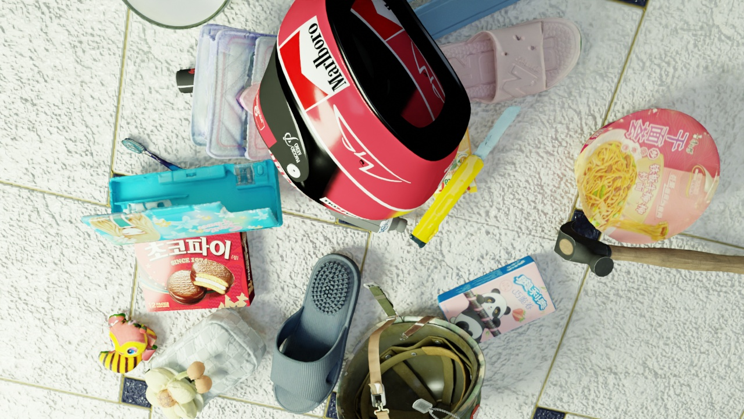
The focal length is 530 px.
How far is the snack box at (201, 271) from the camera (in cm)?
78.0
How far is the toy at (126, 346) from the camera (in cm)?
81.4
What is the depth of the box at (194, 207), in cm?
68.5
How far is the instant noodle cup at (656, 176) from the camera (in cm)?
71.8
